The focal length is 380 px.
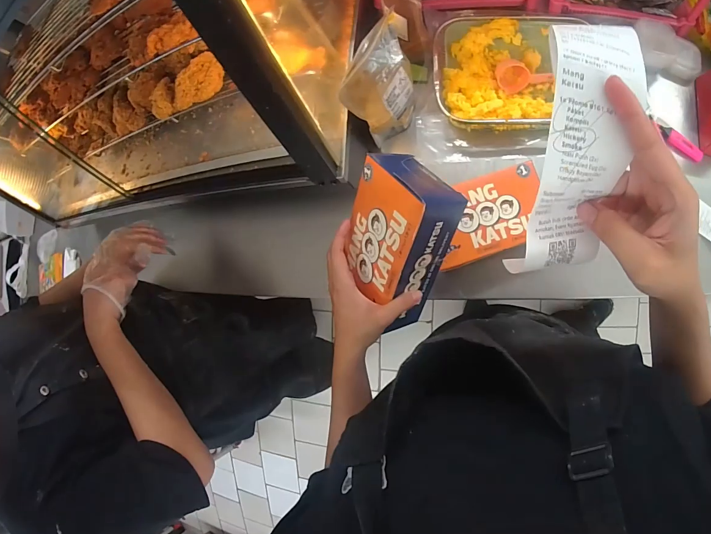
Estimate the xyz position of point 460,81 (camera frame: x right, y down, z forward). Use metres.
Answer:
(0.155, -0.299, 0.533)

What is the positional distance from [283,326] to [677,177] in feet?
2.676

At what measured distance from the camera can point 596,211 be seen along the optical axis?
0.187 metres

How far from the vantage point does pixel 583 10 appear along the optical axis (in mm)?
436

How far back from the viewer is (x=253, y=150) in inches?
21.04

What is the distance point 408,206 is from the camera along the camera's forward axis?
0.351 m

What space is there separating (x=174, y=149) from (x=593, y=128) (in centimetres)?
63.4

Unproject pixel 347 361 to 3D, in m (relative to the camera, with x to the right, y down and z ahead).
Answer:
(-0.012, 0.105, 0.415)

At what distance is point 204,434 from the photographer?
60.3 cm

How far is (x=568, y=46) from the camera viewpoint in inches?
6.03

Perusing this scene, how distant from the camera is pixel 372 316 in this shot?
401 millimetres

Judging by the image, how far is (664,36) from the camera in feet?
1.236

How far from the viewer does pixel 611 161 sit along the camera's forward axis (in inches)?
6.52

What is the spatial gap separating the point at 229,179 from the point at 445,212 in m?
0.356

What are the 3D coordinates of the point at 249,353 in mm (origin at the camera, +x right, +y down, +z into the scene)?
(-206, 161, 685)
